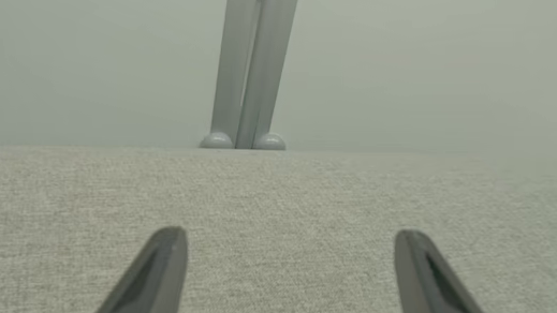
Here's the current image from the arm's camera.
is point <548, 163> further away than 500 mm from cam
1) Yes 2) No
2)
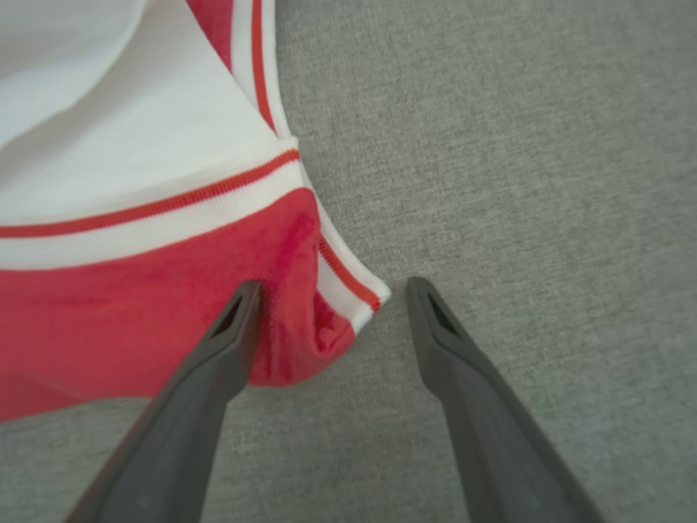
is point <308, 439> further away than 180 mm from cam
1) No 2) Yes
1)
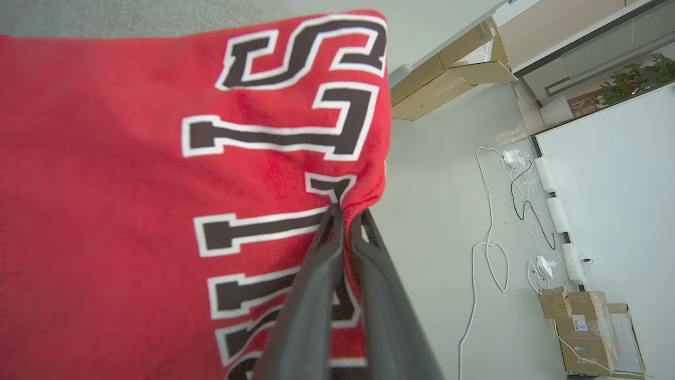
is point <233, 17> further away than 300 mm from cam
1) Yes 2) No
2)
